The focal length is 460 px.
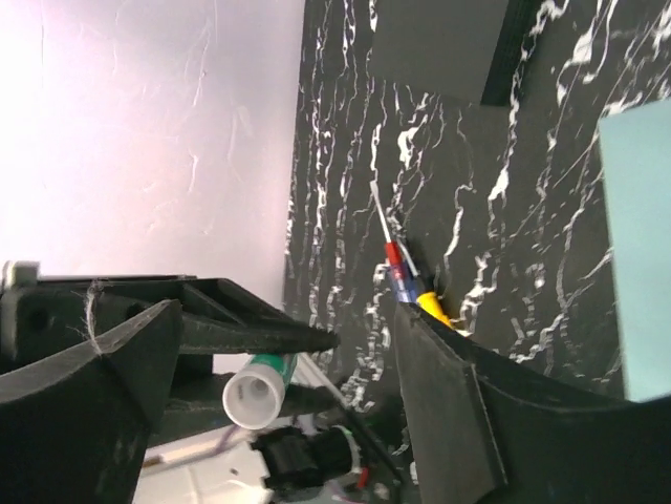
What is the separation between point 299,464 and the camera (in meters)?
0.53

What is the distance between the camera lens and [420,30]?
0.40m

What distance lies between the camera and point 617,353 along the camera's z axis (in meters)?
0.31

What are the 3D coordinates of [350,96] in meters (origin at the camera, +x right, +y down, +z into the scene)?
(0.018, -0.188, 0.553)

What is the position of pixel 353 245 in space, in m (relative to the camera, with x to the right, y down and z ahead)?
(0.022, -0.008, 0.579)

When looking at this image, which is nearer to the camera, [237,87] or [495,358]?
[495,358]

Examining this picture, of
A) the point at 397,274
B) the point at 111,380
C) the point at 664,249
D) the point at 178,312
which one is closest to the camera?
the point at 111,380

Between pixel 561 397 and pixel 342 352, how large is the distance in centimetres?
57.5

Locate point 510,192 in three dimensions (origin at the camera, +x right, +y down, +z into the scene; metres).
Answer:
(0.140, -0.048, 0.375)

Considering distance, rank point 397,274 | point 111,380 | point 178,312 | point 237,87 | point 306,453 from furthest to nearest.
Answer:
point 237,87 → point 306,453 → point 397,274 → point 178,312 → point 111,380

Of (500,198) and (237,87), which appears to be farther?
(237,87)

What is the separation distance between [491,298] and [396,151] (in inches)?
7.28

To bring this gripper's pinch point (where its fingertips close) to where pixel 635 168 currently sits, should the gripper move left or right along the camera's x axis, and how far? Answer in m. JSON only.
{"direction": "right", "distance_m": 0.204}

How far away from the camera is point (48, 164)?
0.57 m

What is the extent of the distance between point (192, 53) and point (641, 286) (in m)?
0.58

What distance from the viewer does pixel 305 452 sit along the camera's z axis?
545 millimetres

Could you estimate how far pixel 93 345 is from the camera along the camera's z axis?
99 mm

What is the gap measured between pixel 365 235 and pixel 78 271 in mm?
424

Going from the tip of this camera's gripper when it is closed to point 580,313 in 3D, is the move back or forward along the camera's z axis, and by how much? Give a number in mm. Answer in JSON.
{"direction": "forward", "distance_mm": 185}

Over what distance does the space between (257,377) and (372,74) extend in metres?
0.39

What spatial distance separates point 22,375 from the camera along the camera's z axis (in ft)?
0.27

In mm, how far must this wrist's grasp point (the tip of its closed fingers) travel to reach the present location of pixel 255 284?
668

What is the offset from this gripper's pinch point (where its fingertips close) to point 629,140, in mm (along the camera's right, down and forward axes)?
(201, -89, 146)

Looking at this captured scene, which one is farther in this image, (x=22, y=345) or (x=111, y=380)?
(x=22, y=345)

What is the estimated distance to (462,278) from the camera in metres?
0.43

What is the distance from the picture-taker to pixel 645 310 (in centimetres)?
29.6

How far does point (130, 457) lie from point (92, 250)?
0.62m
